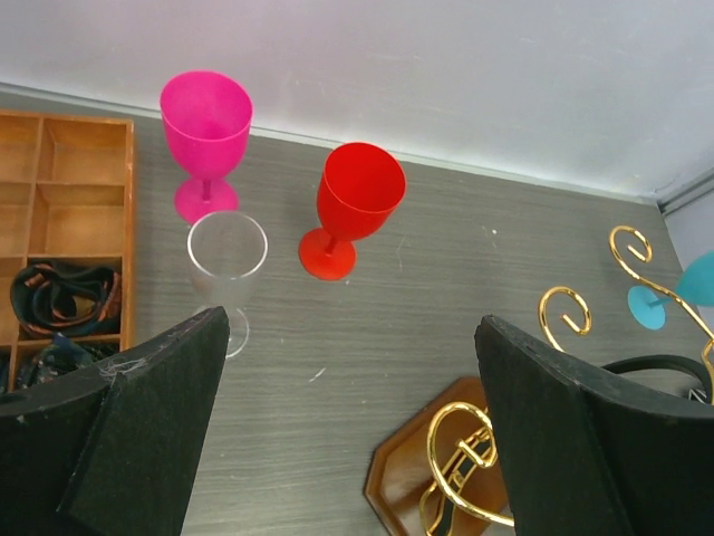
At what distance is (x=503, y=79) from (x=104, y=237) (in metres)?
0.53

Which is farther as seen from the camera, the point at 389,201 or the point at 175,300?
the point at 175,300

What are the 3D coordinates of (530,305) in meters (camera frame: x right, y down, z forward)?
(0.251, 0.052, 0.633)

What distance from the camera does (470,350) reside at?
57.1 cm

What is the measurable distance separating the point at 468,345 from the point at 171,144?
0.42m

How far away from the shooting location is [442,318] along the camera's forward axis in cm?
57.8

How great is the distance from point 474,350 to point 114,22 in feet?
1.88

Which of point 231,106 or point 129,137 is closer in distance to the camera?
point 231,106

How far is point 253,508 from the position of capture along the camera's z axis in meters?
0.42

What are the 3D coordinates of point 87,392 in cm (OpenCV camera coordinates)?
(-4.7, 2.1, 7.6)

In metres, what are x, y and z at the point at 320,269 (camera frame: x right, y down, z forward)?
(-0.046, 0.000, 0.549)

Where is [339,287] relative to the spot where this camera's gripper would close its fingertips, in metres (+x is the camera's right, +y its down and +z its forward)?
(-0.020, 0.005, 0.401)

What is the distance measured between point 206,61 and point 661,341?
773mm

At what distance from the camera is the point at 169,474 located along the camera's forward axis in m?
0.10

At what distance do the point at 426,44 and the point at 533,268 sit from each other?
0.36 metres

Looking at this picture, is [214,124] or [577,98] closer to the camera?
[214,124]

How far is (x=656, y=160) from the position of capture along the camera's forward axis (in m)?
0.75

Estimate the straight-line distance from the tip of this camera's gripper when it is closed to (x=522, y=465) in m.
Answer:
0.07

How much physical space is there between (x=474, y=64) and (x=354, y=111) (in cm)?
16.9

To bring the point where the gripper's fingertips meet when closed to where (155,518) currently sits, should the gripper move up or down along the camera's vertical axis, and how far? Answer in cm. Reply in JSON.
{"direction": "down", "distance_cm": 3.9}

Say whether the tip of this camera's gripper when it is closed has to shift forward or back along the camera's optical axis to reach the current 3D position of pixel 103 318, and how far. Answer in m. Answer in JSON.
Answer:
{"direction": "forward", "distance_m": 0.234}

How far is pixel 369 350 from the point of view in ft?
1.73

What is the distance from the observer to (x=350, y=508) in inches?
17.67

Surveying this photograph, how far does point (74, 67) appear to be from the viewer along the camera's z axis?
52.1 cm

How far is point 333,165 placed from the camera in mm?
437

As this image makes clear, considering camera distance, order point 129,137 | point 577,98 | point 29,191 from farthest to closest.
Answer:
point 577,98 > point 129,137 > point 29,191

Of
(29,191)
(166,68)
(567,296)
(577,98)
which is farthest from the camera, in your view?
(567,296)
